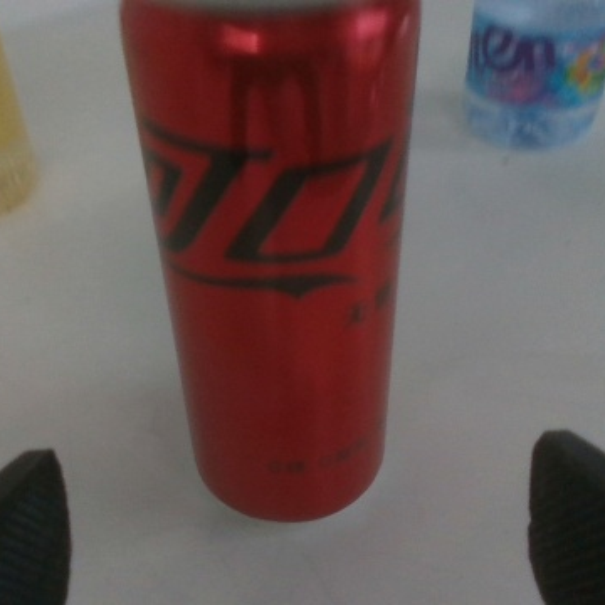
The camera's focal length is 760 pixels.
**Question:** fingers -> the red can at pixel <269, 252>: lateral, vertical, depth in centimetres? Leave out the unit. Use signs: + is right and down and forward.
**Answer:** [-0.5, -2.8, 3.9]

